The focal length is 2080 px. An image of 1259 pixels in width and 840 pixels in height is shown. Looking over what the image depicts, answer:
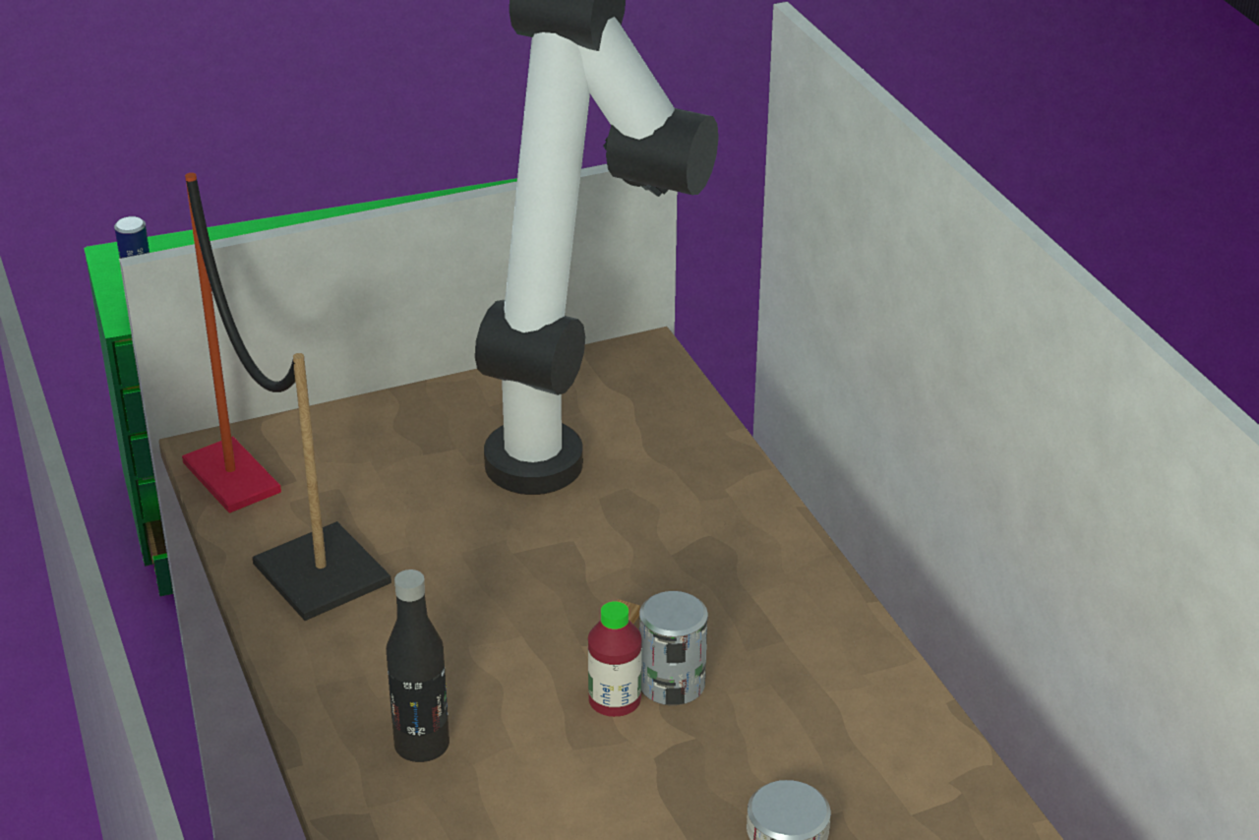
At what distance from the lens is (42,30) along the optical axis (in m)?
5.709

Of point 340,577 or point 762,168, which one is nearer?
point 340,577

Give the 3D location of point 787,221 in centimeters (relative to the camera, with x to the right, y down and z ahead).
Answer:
(21.5, -27.0, 283.8)

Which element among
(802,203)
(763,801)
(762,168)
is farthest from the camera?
(762,168)

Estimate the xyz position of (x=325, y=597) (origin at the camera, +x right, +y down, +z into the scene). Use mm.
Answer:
(-355, 207, 2427)

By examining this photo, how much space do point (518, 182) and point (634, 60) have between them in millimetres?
201

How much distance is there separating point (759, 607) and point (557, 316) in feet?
1.400

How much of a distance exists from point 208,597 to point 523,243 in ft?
2.499

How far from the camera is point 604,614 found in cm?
223.3

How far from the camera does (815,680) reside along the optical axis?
92.05 inches

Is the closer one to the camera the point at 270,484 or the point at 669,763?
the point at 669,763

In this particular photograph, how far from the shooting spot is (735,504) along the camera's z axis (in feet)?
8.522

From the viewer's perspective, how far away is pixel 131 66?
553.5 cm

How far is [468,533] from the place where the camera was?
8.360 ft

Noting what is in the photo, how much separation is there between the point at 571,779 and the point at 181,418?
81.0 cm

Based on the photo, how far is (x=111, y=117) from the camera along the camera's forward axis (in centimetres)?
529.9

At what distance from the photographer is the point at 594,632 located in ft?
7.384
